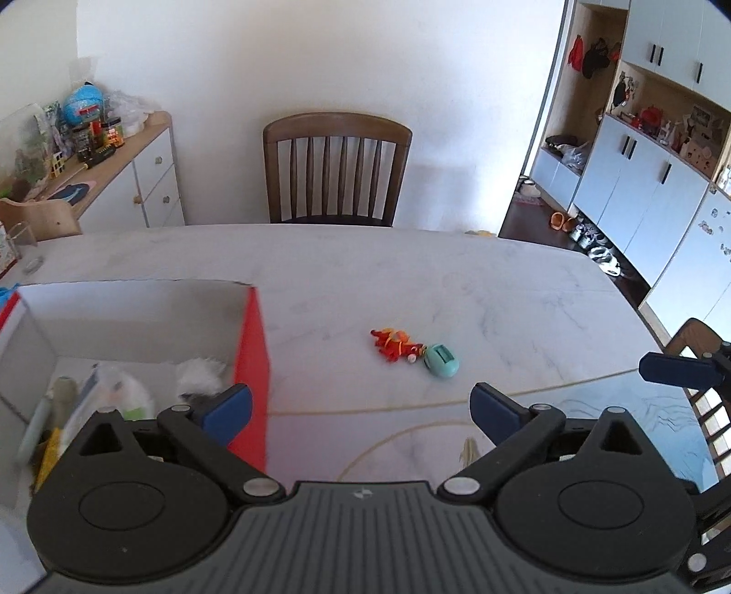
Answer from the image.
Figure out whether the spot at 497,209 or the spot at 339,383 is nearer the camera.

spot at 339,383

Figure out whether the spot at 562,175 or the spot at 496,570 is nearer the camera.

spot at 496,570

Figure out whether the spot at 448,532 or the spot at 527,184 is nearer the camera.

spot at 448,532

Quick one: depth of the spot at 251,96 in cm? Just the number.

88.3

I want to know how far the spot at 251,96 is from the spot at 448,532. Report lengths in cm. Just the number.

113.9

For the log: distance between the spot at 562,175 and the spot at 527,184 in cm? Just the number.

35.0

